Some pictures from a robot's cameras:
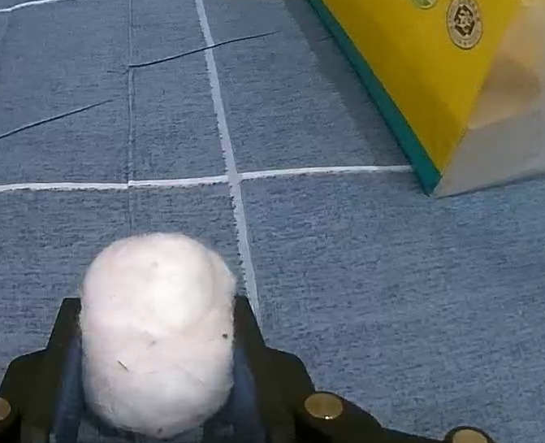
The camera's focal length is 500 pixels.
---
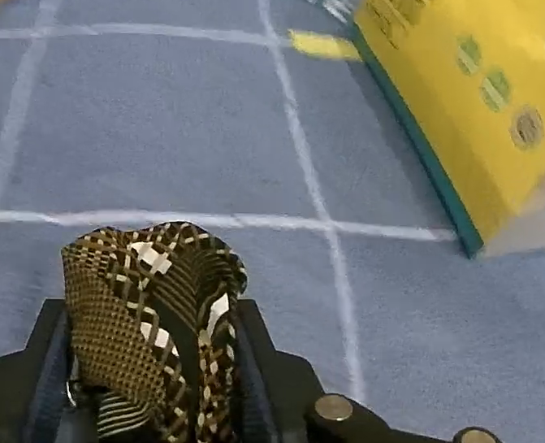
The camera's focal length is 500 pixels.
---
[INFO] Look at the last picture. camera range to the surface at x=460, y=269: 191 millimeters
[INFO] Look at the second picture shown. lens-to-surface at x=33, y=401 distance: 78 millimeters
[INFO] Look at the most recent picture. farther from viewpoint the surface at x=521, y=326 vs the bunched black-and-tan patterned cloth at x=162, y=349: the surface at x=521, y=326
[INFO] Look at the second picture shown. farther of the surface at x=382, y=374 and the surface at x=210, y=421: the surface at x=382, y=374
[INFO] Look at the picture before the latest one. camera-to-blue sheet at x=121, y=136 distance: 163 millimeters
